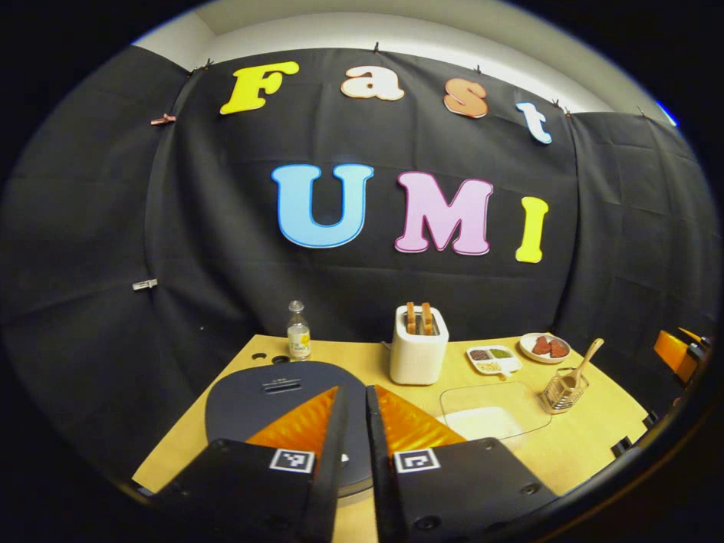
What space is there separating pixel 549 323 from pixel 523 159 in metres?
0.758

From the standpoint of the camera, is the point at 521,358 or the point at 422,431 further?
the point at 521,358

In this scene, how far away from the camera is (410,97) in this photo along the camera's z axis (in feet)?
1.997

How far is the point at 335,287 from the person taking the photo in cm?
74.1

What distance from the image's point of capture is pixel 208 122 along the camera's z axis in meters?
0.621

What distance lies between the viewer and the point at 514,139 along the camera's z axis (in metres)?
0.648

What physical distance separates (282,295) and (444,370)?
54.1cm

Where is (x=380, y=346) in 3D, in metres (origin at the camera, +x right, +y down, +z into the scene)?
(0.059, 0.263, 0.725)

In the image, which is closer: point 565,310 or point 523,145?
point 523,145

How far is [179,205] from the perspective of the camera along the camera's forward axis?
67.5 centimetres

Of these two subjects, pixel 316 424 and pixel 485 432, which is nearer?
pixel 316 424

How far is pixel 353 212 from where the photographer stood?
70.9 centimetres

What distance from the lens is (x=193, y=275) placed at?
0.717 metres

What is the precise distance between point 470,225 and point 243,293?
2.524 ft

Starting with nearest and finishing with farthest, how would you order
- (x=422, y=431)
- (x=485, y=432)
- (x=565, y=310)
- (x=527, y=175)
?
(x=422, y=431) < (x=485, y=432) < (x=527, y=175) < (x=565, y=310)

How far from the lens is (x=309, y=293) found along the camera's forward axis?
0.742 m

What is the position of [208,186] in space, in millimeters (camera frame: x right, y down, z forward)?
(-524, -334, 674)

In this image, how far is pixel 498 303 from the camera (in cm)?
76.4

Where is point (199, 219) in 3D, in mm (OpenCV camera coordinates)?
(-554, -205, 691)

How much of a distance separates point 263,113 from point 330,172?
37.4cm

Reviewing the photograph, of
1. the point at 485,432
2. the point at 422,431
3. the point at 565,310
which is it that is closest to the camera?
the point at 422,431

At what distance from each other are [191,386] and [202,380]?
7.2 centimetres

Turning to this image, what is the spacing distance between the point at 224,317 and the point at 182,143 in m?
0.789
